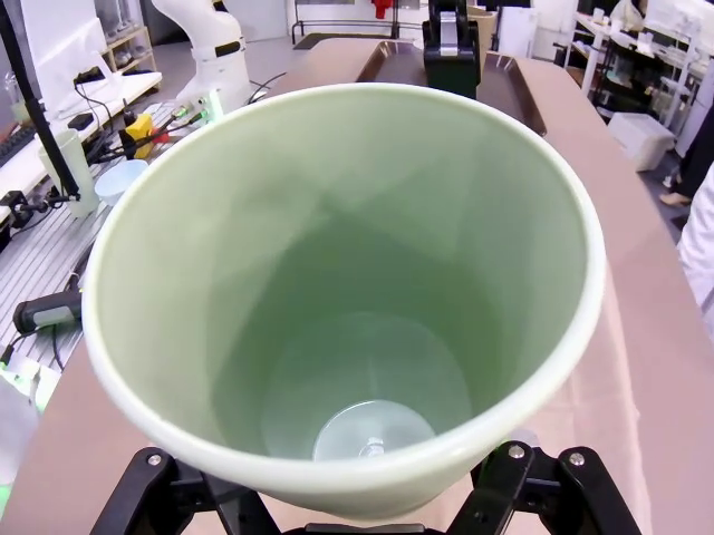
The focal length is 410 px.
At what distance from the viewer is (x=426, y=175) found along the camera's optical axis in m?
0.117

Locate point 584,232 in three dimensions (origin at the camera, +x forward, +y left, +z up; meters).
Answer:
(0.071, -0.043, 0.009)

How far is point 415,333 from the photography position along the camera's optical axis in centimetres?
15.6

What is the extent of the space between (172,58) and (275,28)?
1.166 m

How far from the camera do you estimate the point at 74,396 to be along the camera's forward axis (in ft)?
0.874

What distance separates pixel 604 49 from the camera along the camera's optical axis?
2135 mm

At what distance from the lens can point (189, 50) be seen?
3.750m

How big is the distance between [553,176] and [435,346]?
0.288 ft

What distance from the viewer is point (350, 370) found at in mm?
168

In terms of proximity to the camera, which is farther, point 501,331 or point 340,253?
point 340,253

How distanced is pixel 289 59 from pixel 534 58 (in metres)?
2.502

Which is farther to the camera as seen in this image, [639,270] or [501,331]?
[639,270]

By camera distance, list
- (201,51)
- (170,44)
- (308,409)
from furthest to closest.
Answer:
(170,44), (201,51), (308,409)

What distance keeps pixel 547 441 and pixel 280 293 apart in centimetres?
21.1

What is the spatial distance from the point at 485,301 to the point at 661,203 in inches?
97.65

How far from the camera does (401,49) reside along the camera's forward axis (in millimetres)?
755

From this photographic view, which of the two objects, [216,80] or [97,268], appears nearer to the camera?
[97,268]

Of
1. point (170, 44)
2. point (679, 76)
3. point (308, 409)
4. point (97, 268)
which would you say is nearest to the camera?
point (97, 268)

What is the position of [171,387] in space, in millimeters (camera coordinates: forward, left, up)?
(88, 46, -27)

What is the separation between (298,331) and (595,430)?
0.741ft

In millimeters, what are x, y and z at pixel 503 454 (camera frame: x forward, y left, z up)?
(93, -36, -45)

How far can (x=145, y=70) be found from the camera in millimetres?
2846

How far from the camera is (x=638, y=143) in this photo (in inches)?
75.33
